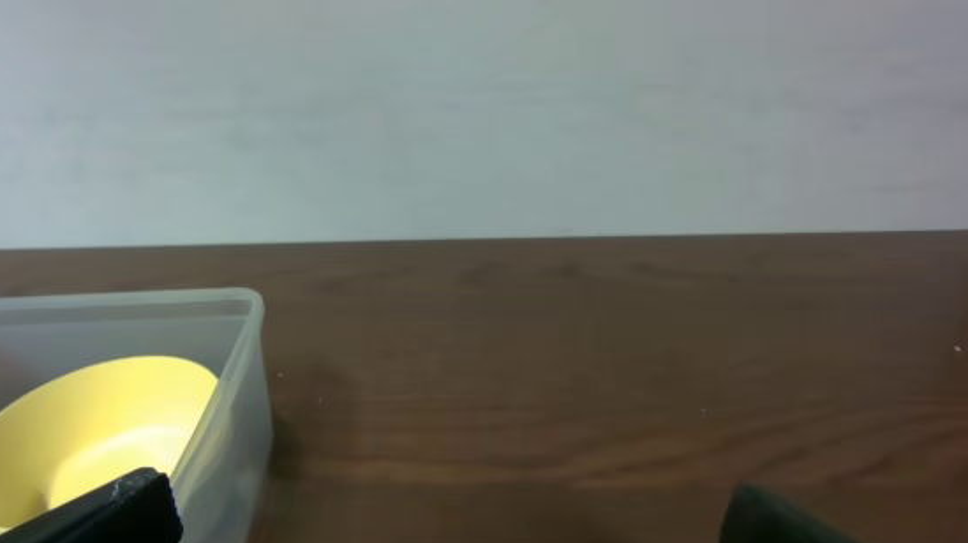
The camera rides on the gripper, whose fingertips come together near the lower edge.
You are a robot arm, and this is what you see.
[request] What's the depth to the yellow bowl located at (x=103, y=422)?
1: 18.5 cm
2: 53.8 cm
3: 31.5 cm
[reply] 3
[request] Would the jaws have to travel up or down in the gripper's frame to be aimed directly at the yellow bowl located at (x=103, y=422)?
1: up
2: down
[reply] 2
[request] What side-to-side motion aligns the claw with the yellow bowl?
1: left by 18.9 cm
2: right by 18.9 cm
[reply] 1
